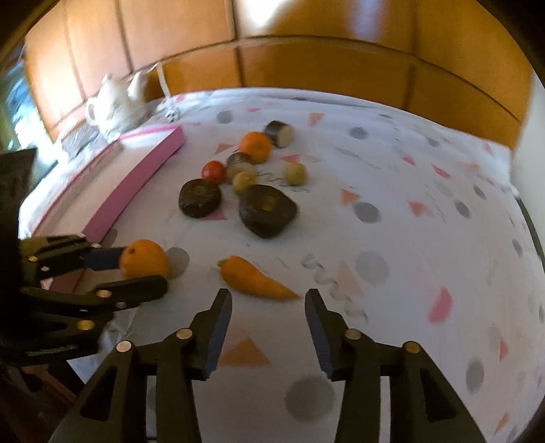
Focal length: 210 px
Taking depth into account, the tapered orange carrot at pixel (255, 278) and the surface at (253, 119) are 290 mm apart.
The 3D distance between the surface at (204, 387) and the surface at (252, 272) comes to 88 mm.
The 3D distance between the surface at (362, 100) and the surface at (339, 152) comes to 222 mm.
